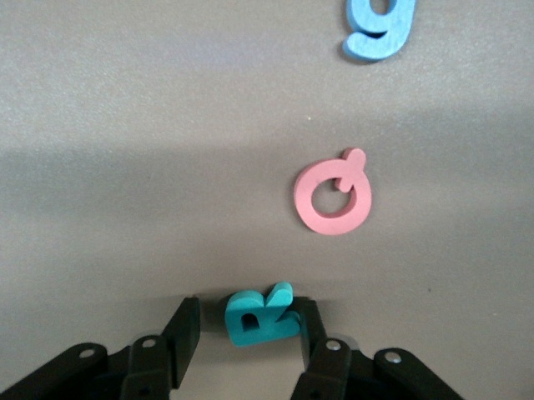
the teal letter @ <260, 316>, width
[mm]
29mm

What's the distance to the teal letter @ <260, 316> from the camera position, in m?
0.146m

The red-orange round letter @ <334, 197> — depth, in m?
0.143m

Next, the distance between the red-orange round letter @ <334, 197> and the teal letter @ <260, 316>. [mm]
63mm

